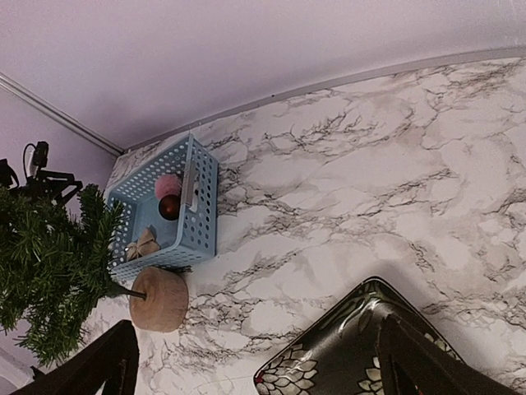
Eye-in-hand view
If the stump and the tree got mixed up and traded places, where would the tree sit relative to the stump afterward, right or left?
right
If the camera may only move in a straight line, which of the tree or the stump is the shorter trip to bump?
the tree
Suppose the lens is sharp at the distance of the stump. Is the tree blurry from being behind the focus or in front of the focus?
in front of the focus
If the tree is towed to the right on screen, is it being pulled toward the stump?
yes
